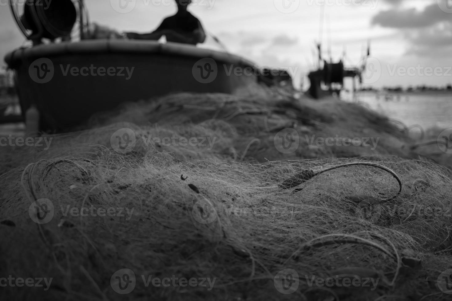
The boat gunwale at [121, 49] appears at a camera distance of 16.2 ft.
